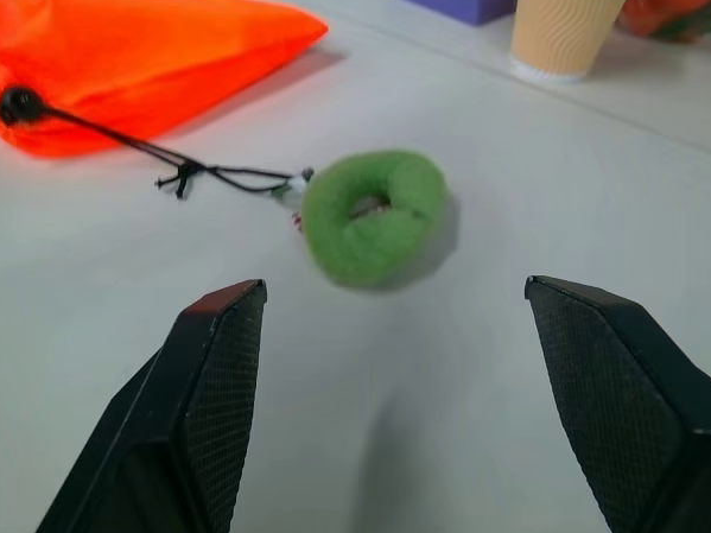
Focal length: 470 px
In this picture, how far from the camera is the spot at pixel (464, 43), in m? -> The spot at pixel (464, 43) appears at a camera distance of 0.36 metres.
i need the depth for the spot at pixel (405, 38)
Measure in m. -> From the viewpoint of this photo, the spot at pixel (405, 38) is 0.37 metres away.
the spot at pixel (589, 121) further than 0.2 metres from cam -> Yes.
